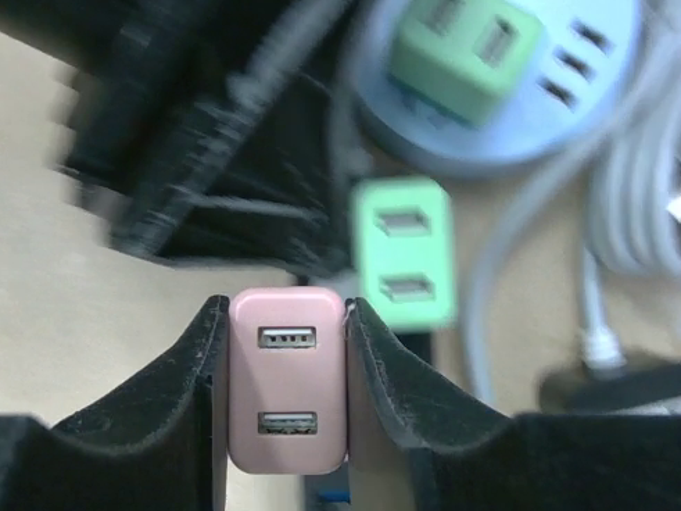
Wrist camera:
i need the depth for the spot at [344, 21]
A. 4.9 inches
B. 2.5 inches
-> A
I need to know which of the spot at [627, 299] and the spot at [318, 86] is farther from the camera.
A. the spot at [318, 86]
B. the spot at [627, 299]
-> B
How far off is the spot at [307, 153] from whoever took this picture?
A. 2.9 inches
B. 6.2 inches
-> B
